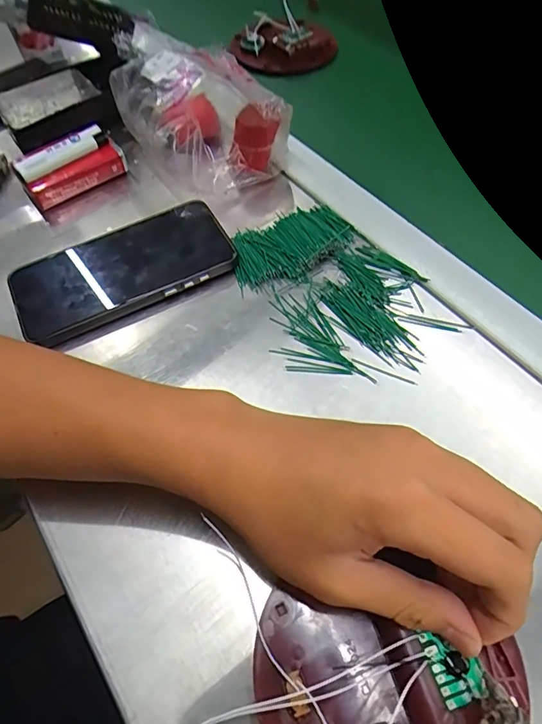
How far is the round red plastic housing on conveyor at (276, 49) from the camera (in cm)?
52.1
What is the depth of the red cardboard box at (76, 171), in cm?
40.3
